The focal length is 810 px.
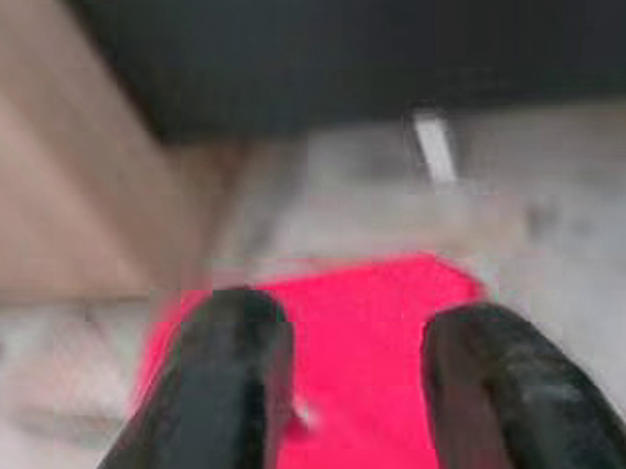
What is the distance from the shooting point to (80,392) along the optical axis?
1.215 m

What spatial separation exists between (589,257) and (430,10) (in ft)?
1.362

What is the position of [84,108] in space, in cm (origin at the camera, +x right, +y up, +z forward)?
(-29.1, 15.9, 101.3)

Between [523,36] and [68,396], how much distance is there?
0.835 meters

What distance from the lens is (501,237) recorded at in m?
1.158

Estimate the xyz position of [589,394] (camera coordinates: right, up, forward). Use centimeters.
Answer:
(2.5, -1.4, 7.1)

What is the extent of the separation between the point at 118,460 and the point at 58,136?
94.4 cm

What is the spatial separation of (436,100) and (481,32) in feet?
0.362

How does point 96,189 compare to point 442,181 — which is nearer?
point 96,189

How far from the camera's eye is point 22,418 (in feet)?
3.996

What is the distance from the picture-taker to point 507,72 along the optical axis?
94.9 cm

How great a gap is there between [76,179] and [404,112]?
1.380 ft

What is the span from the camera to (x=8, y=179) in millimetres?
1011

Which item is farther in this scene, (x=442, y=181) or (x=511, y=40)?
(x=442, y=181)

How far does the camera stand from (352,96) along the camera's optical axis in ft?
3.350

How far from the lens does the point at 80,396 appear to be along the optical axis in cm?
120.9

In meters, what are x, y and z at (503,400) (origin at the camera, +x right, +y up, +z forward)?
(0.017, -0.015, 0.071)

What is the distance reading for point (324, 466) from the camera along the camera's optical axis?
1.663ft

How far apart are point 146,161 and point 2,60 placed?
0.278m

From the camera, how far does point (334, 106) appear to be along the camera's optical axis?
40.88 inches
